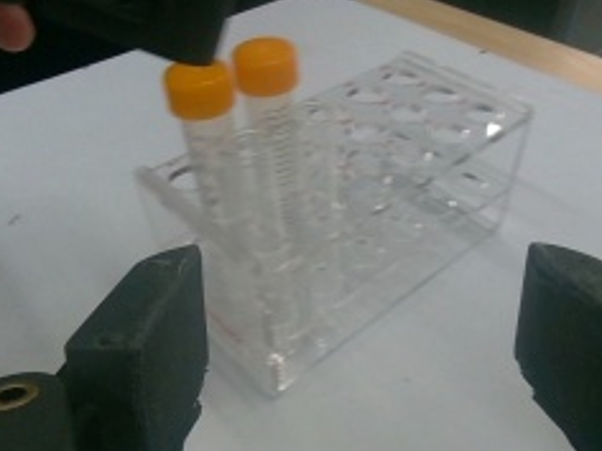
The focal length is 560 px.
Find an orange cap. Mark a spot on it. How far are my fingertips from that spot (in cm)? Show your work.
Where the fingertips would meet: at (367, 322), depth: about 11.2 cm
Orange cap: at (266, 54), depth: about 17.2 cm
Ahead = object depth - fingertip depth = 17.2 - 11.2 = 6.0 cm
Right of the fingertips: about -2.6 cm
Down from the fingertips: about -8.0 cm
Distance = sqrt(ahead^2 + right^2 + down^2) = sqrt(6.0^2 + (-2.6)^2 + (-8.0)^2) = 10.3 cm
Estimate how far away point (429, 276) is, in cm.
27.1
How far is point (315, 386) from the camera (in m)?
0.232
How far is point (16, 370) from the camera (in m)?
0.239
